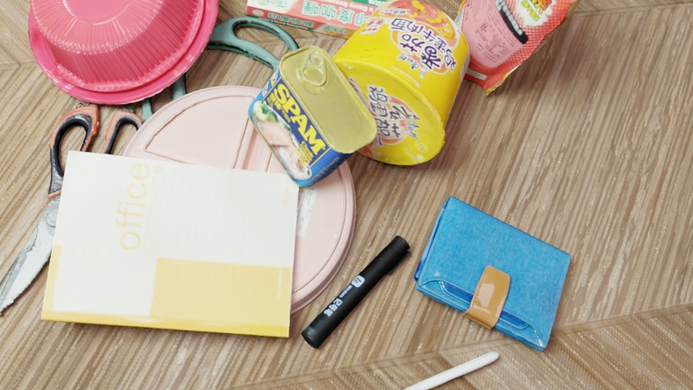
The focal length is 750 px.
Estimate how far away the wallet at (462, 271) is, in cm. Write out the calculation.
Edges: (427, 241), (558, 305)
Real span parallel to the image plane: about 13.7 cm
Span in pixels = sqrt((558 - 427)^2 + (305 - 241)^2) = 146 px
Depth = focal length * real span / span in pixels = 750 * 13.7 / 146 = 70.4 cm
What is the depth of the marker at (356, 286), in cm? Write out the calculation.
Edges: (406, 241), (306, 342)
Real span parallel to the image plane: about 13.1 cm
Span in pixels = sqrt((406 - 306)^2 + (342 - 241)^2) = 142 px
Depth = focal length * real span / span in pixels = 750 * 13.1 / 142 = 69.2 cm
